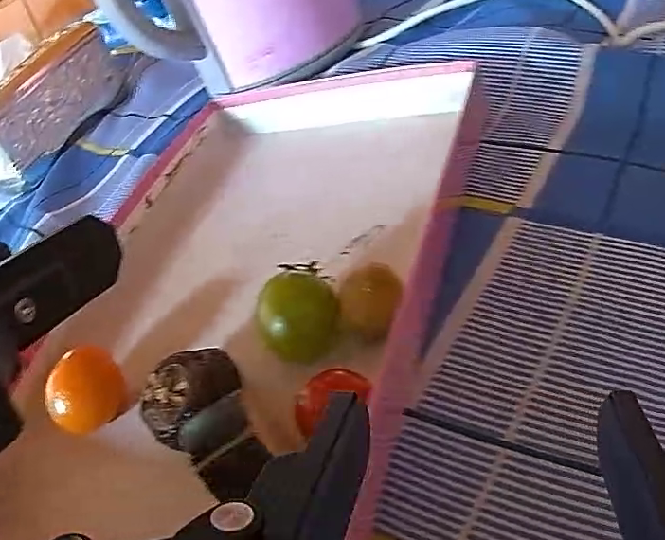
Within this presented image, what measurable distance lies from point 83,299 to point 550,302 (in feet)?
0.528

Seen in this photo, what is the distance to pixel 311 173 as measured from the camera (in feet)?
1.043

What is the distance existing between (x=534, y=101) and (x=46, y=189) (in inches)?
16.01

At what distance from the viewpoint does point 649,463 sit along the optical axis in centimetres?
8.0

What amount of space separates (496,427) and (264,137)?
0.251 metres

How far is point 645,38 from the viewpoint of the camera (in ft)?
0.928

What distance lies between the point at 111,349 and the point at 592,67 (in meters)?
0.295

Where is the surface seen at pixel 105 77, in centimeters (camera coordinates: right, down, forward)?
(-24.8, -19.3, 56.0)

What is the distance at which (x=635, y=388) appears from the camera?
0.170 metres

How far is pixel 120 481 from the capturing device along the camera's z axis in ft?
0.707

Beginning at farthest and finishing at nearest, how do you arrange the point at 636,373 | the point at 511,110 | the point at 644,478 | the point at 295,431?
the point at 511,110, the point at 295,431, the point at 636,373, the point at 644,478

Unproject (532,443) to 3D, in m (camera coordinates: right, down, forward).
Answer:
(0.061, 0.056, 0.170)

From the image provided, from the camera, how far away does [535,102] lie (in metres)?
0.302

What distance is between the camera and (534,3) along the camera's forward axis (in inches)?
15.42

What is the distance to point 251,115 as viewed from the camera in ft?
1.221

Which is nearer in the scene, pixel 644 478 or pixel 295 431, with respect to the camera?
pixel 644 478

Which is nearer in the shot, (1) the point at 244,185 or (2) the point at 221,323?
(2) the point at 221,323

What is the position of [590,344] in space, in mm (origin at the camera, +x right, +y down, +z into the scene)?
(89, 27, 189)

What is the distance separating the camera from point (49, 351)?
266 mm

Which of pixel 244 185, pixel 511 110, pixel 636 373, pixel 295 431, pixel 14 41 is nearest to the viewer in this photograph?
pixel 636 373

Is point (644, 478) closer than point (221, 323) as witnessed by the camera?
Yes

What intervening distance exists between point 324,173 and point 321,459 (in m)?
0.232

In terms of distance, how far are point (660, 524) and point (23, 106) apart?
577 mm
